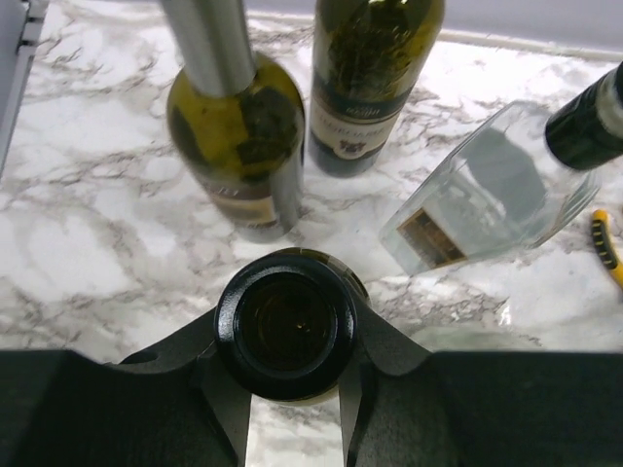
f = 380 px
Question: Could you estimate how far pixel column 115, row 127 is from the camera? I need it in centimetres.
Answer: 39.1 cm

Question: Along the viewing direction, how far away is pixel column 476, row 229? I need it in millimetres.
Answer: 212 mm

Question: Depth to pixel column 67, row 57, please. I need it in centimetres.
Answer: 40.4 cm

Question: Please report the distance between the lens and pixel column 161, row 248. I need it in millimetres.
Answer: 369 mm

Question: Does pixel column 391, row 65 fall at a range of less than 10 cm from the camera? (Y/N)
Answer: N

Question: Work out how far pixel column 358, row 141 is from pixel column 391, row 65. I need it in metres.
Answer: 0.091 m

